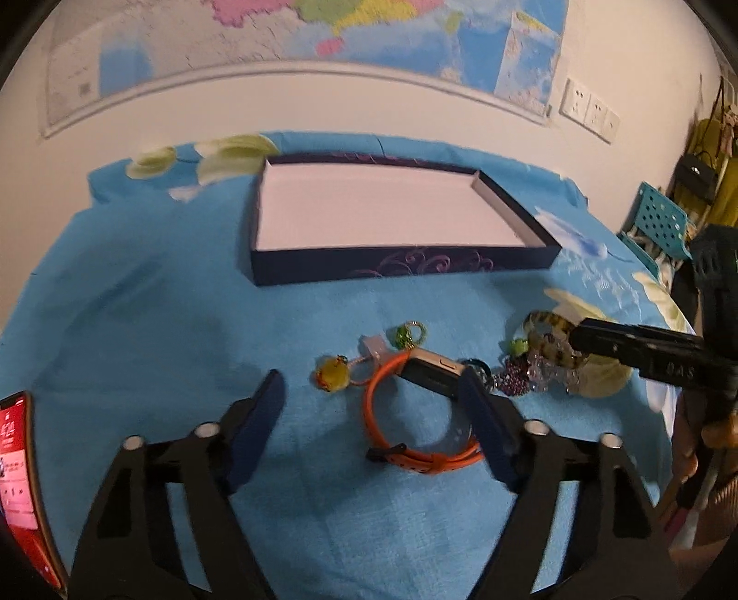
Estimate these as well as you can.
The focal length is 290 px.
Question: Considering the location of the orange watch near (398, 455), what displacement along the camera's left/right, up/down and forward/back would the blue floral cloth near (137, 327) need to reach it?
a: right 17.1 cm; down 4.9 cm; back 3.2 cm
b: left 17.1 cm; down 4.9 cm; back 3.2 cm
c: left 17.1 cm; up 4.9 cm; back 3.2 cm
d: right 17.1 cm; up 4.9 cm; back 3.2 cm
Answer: a: right 17.1 cm; down 4.9 cm; back 3.2 cm

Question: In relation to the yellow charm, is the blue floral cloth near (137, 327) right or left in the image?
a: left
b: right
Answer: a: left

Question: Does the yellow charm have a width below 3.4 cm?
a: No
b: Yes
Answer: b: Yes

